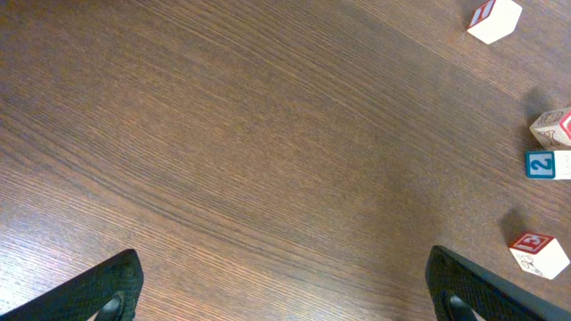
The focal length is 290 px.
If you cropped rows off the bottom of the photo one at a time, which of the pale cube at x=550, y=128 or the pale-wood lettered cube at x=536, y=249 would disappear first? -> the pale-wood lettered cube
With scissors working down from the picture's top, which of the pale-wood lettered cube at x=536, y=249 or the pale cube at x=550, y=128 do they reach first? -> the pale cube
